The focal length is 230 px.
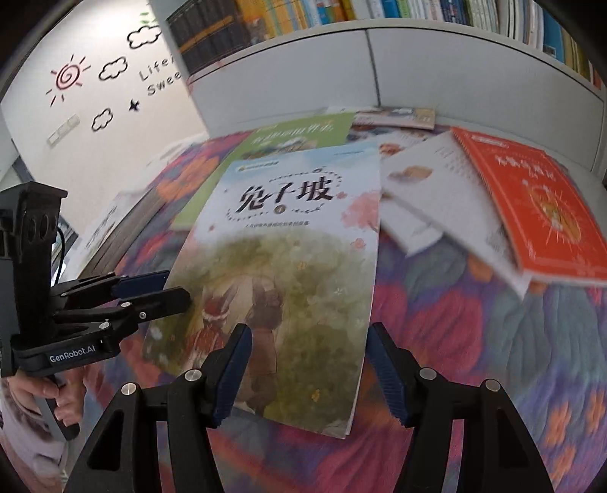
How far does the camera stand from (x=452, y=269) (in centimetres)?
12.3

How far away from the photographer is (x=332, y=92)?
1.170ft

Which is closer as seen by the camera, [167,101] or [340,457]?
[340,457]

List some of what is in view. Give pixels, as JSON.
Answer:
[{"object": "white bookshelf", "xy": [474, 68]}]

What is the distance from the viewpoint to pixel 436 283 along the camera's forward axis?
12.2 centimetres

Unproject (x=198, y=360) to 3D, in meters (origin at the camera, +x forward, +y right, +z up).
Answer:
(0.129, -0.067, -0.059)

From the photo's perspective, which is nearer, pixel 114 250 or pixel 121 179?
pixel 114 250

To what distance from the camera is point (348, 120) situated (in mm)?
246

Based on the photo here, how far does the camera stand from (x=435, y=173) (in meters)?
0.173

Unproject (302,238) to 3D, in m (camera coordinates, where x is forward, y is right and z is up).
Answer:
(0.153, -0.002, 0.019)

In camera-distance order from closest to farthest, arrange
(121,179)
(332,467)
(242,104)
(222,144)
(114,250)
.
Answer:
1. (332,467)
2. (114,250)
3. (222,144)
4. (242,104)
5. (121,179)

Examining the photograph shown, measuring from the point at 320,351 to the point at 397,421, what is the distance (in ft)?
0.175

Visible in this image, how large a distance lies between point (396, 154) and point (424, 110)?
21.2 cm

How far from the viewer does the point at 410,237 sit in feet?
0.469

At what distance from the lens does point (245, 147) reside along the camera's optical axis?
0.286 m

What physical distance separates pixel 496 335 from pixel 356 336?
81 mm

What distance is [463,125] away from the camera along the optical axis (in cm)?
25.1

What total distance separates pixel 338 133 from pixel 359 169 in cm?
8.9
